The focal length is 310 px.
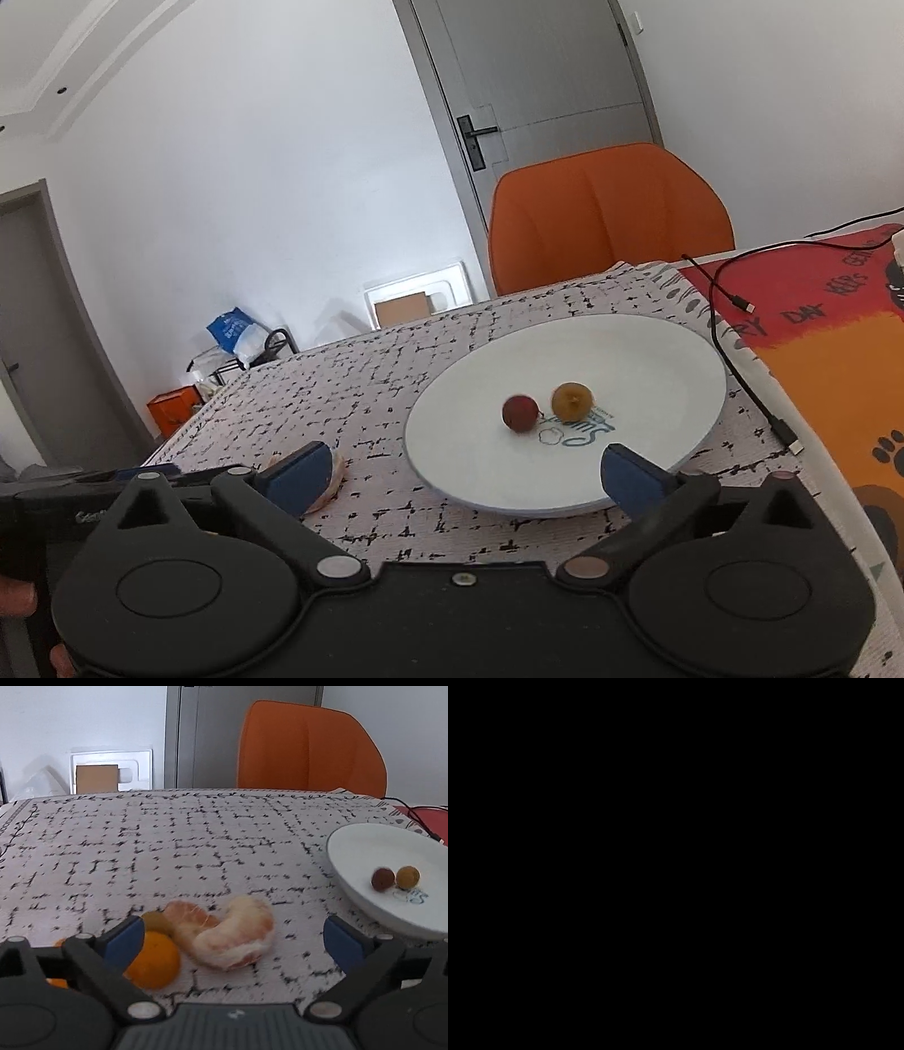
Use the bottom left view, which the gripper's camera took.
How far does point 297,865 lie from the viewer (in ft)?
1.10

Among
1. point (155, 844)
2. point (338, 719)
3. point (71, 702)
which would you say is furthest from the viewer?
point (71, 702)

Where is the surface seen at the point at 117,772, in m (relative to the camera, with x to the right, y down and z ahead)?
(-0.579, -0.501, 1.539)

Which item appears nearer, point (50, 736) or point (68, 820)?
point (68, 820)

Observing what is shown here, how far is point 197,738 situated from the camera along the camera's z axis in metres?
1.57

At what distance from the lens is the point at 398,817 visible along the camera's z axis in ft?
1.56

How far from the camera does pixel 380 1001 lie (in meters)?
0.06

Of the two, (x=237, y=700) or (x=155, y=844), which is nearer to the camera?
(x=155, y=844)

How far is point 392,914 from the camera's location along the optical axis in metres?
0.22

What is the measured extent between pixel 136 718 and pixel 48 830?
1.34 meters

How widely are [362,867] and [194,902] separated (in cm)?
19.1

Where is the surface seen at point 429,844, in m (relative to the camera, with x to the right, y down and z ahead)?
(0.267, -0.026, 0.339)

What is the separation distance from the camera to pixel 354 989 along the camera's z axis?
0.222ft

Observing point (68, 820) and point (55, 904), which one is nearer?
point (55, 904)

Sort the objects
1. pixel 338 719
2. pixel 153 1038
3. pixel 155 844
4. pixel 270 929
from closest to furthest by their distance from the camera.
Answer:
pixel 153 1038, pixel 270 929, pixel 155 844, pixel 338 719

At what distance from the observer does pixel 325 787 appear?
2.717 feet

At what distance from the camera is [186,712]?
1.48 metres

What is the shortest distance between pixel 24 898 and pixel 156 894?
130 millimetres

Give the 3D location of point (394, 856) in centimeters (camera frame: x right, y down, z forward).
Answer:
(21.3, -1.2, 34.6)

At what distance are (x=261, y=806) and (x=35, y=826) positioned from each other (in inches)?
13.11

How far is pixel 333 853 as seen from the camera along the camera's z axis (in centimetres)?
29.8

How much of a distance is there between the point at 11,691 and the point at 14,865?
5.244 feet

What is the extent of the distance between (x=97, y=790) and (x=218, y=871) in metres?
1.48
